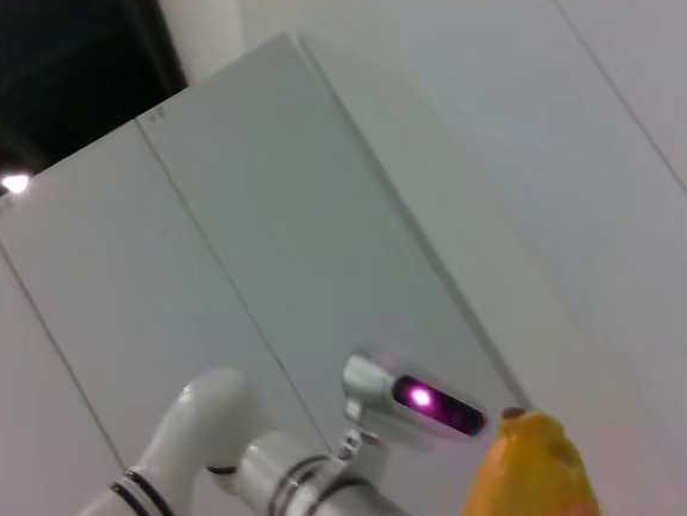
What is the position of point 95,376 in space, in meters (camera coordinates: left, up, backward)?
(0.522, -0.250, -1.512)

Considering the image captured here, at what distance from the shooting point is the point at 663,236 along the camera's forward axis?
2.259 ft

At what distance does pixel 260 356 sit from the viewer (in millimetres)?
1504

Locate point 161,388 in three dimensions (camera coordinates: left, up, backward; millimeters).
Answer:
(382, -275, -1507)

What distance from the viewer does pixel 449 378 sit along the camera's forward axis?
148.5cm

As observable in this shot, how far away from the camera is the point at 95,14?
166.31 inches

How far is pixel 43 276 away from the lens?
59.86 inches

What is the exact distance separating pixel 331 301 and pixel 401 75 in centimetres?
56.3

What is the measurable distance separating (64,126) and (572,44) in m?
4.394

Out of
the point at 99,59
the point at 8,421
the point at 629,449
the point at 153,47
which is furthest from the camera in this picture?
the point at 99,59

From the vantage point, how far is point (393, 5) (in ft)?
3.201

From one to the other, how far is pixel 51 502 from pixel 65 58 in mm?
3390

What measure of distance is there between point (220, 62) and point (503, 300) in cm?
167.2

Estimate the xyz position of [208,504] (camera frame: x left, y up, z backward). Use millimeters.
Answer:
(279, -511, -1490)

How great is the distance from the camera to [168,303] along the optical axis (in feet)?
4.973

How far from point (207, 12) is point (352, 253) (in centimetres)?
118.8

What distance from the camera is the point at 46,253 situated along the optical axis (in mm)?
1522

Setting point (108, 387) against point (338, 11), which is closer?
point (338, 11)

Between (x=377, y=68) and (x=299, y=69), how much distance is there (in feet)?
1.302

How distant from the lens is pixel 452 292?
4.903 ft

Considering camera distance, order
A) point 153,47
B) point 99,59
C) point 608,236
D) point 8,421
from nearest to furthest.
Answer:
point 608,236 < point 8,421 < point 153,47 < point 99,59

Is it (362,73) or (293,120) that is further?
(293,120)

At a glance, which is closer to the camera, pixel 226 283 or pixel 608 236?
pixel 608 236
